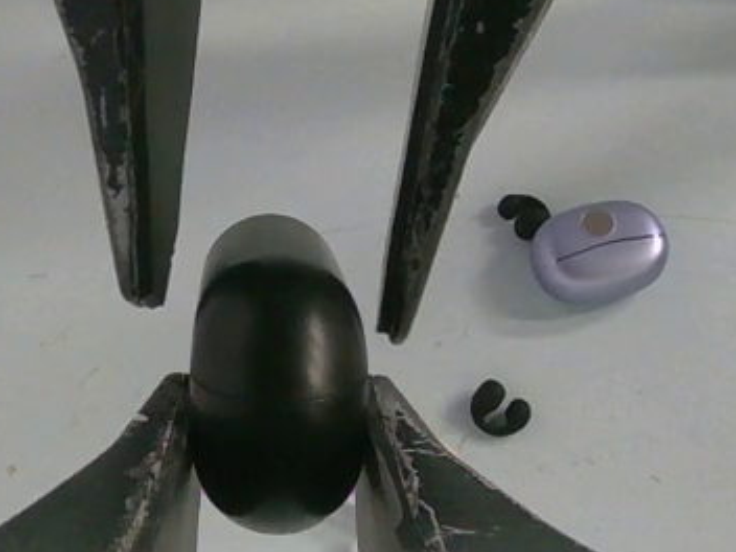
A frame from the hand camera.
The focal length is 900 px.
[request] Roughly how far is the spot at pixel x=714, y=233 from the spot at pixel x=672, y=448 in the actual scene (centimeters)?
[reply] Approx. 11.6 cm.
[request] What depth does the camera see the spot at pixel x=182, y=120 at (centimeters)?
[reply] Approx. 14.8 cm.
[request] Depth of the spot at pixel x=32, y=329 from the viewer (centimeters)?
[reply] Approx. 44.9 cm.
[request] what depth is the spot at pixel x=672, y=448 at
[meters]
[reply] Approx. 0.409 m.
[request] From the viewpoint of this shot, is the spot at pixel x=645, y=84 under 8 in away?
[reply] No.
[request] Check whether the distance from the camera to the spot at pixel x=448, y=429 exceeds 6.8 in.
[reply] Yes.
